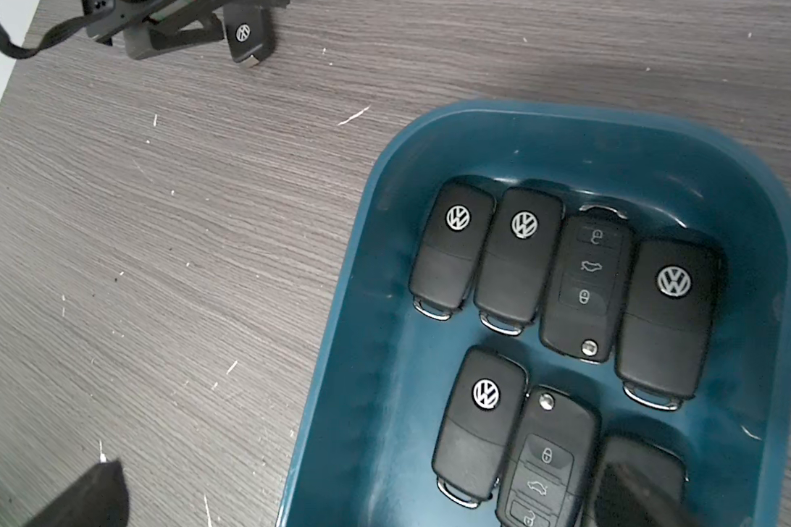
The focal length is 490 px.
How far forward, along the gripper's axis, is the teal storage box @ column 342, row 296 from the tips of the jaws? 12.3 cm or so.
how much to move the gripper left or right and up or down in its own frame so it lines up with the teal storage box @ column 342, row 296 Go 1.8 cm left and 4.9 cm down.
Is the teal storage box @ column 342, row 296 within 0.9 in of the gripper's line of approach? No.
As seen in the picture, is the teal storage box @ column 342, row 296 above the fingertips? Yes.
